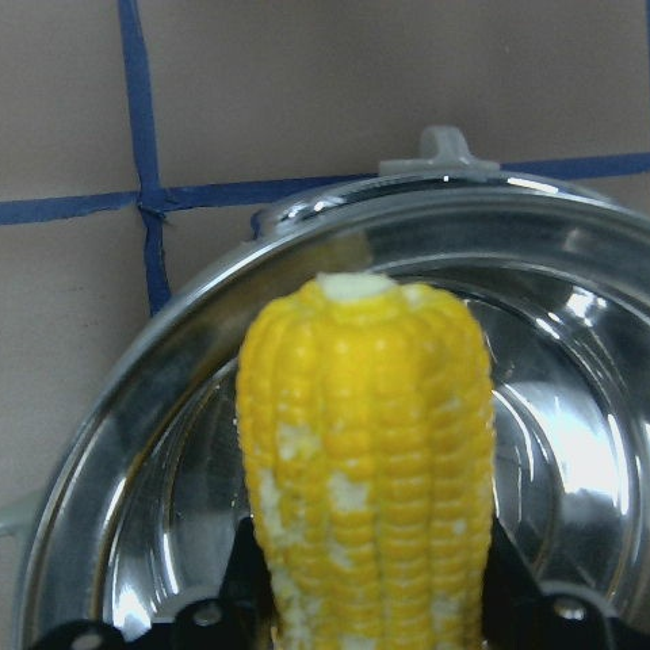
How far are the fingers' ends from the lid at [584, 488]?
141 mm.
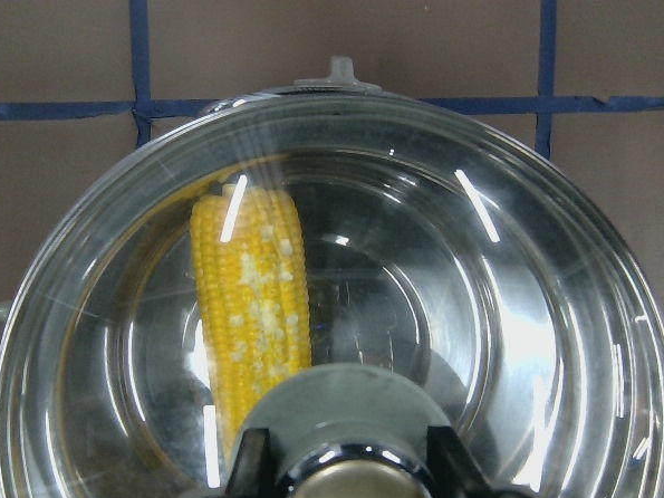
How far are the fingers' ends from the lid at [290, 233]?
105 mm.
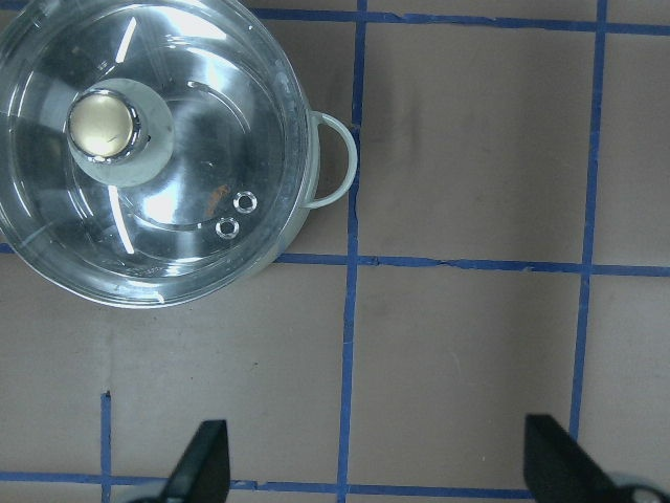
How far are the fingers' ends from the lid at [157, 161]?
232 mm.
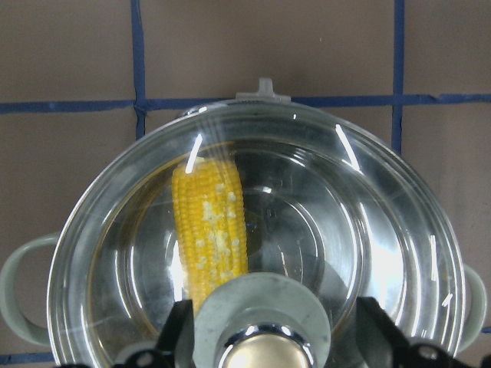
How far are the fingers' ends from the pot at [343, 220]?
153 mm.
